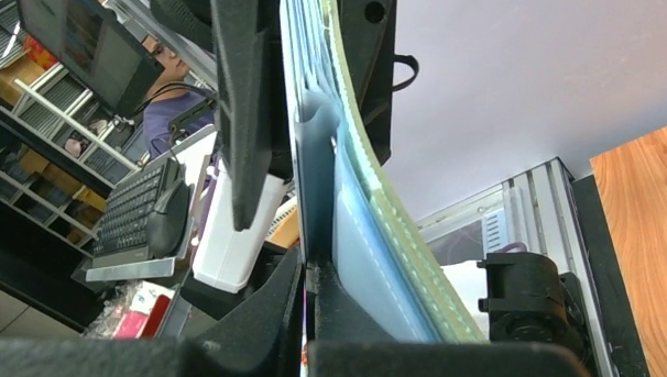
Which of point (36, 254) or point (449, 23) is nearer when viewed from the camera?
point (449, 23)

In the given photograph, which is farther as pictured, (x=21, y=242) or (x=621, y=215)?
(x=21, y=242)

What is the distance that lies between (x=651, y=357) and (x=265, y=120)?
1.530 ft

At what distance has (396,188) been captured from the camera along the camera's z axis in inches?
31.44

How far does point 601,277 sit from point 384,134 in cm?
46.1

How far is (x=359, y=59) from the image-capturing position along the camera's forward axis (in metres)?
0.168

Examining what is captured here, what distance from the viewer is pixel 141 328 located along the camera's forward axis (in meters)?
3.335

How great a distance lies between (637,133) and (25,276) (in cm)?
422.3

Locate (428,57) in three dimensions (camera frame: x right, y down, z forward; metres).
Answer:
(0.127, -0.174, 0.633)

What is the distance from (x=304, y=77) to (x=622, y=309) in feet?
1.701

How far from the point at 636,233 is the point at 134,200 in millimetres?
665

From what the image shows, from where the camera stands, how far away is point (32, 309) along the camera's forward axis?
140.24 inches

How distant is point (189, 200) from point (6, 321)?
3.943m

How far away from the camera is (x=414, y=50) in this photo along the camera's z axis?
629 millimetres

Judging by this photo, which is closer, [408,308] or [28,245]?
[408,308]

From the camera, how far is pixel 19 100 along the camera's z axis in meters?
3.800

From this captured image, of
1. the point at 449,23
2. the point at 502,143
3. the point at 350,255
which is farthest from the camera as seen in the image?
the point at 502,143

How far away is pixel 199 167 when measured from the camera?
60.0cm

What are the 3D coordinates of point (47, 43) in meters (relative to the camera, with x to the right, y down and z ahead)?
(-0.423, -0.215, 0.696)

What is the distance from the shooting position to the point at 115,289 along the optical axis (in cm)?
399.8

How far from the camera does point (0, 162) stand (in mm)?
4048

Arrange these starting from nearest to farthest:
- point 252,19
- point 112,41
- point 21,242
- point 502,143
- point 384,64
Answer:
point 252,19 → point 384,64 → point 112,41 → point 502,143 → point 21,242

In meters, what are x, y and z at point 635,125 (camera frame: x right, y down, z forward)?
(0.406, -0.084, 0.637)
